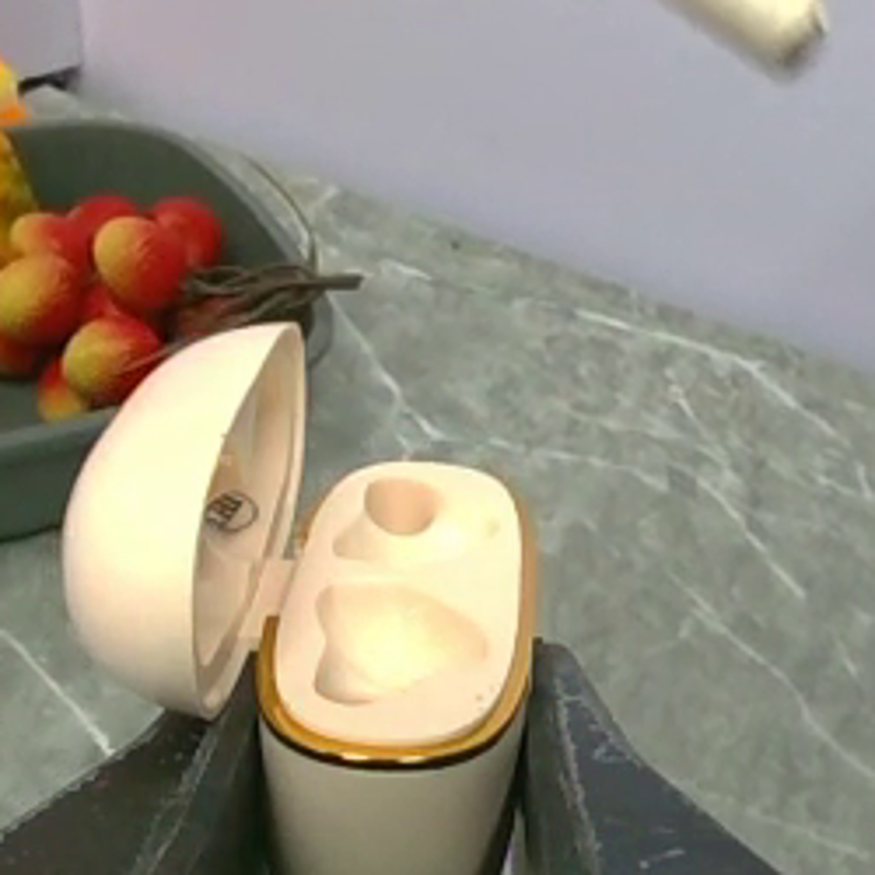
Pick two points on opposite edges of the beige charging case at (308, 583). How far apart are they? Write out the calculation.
Real size ≈ 5.0 cm
Edges: (152, 376), (502, 839)
Size in pixels = √((502 - 152)² + (839 - 376)²) = 580 px
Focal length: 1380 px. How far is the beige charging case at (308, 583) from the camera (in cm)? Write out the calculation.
Distance from the camera = focal length · real size / size in pixels = 1380 · 5.0 / 580 = 11.9 cm
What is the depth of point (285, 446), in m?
0.142
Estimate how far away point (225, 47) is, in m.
0.851
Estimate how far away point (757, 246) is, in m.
0.756
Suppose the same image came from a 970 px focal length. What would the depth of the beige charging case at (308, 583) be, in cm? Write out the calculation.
Distance from the camera = focal length · real size / size in pixels = 970 · 5.0 / 580 = 8.4 cm
